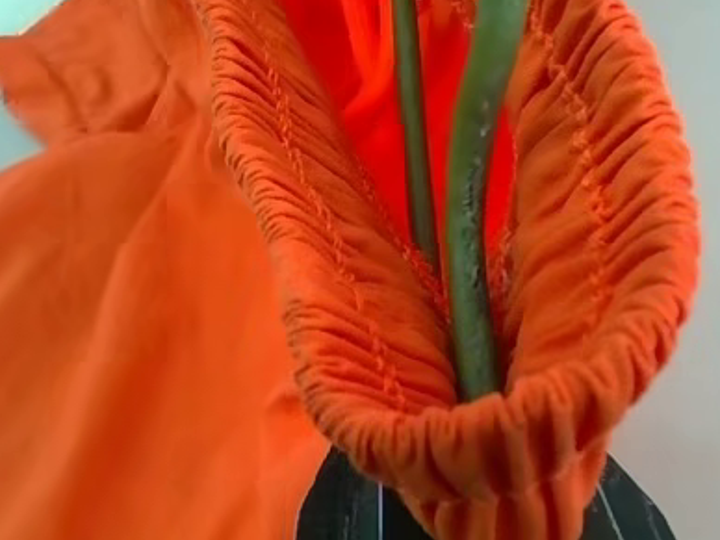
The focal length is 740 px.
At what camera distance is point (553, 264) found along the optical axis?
6.5cm

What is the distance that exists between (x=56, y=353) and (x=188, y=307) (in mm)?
43

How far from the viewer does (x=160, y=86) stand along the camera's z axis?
29.8 cm

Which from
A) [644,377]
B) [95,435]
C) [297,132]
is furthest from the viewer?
[95,435]

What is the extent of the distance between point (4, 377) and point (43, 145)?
0.12 metres

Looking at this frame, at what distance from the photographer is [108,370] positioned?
0.21 meters

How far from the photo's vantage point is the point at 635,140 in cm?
6.4

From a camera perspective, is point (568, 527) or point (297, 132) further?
point (297, 132)

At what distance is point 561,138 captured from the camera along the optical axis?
0.07 metres

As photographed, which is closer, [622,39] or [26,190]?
[622,39]

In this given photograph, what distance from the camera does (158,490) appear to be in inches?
7.73

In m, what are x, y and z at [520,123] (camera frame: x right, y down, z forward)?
(0.015, -0.014, 0.069)

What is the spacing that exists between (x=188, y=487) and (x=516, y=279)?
15.1cm

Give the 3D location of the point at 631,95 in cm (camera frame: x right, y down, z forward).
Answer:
(2.4, -1.5, 6.5)

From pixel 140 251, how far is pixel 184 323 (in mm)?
32

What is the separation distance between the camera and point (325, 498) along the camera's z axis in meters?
0.07

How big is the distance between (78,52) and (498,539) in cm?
32.2

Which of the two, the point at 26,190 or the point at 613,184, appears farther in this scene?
the point at 26,190

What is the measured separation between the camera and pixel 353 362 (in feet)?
0.20

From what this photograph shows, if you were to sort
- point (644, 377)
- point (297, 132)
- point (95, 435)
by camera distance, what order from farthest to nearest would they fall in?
point (95, 435) > point (297, 132) > point (644, 377)

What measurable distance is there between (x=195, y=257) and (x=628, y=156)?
0.19 meters

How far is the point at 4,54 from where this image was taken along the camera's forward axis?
32.8cm

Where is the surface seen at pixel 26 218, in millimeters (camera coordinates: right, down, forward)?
(-112, -17, 253)
